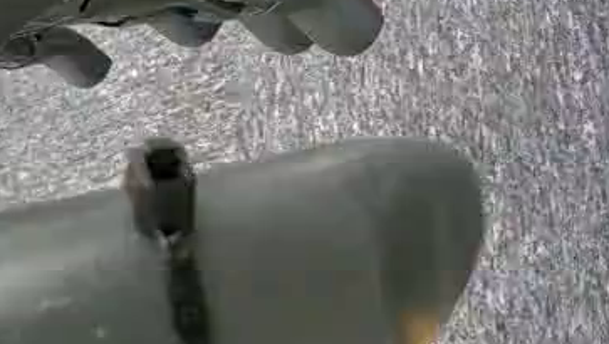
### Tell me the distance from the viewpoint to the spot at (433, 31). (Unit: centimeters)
It's about 66.0 centimeters away.

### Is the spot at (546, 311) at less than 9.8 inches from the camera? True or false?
false

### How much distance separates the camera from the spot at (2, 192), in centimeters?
I'd estimate 94.7 centimeters.

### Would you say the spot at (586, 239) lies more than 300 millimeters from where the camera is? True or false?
true

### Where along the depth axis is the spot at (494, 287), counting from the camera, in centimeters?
57.8 centimeters from the camera.

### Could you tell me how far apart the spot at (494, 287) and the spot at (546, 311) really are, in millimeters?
Straight line: 42 millimeters.

